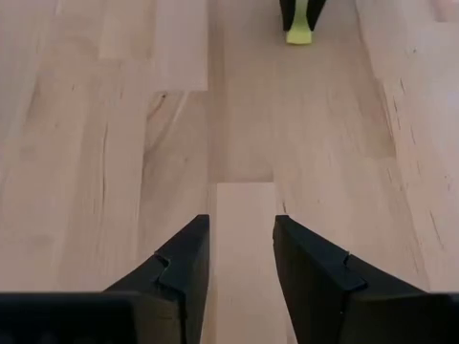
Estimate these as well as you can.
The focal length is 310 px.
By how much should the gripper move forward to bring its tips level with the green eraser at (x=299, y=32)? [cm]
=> 19.5 cm
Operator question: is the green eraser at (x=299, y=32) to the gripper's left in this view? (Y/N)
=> N
